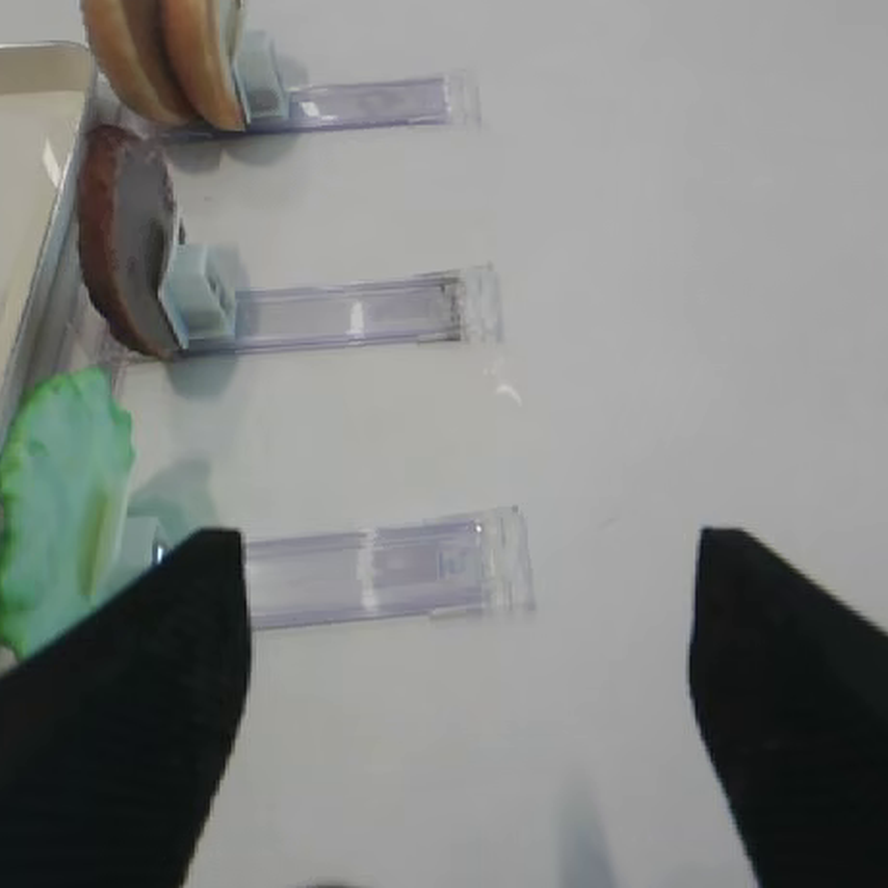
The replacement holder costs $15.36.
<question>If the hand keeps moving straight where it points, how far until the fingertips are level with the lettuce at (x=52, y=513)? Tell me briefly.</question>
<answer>Roughly 0.137m ahead of the tips.</answer>
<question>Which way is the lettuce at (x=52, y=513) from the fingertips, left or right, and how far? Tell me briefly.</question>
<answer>Best guess: 0.119m left.</answer>
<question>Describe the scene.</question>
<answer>Toy-like food pieces, including tan bun-like ones, a brown patty-like one and a green leafy one, stand upright in pale holders on clear plastic strips. They rest on a plain pale surface with part of a tray at the left edge. Two dark gripper fingers reach in from the lower corners.</answer>
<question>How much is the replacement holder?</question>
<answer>$15.36</answer>
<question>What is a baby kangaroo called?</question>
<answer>A joey</answer>
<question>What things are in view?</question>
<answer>There are tan bun-like pieces, a brown patty-like piece, a green leafy piece, pale holders, clear plastic strips, part of a tray and two dark gripper fingers.</answer>
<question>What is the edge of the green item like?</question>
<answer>Its edge is wavy and ruffled.</answer>
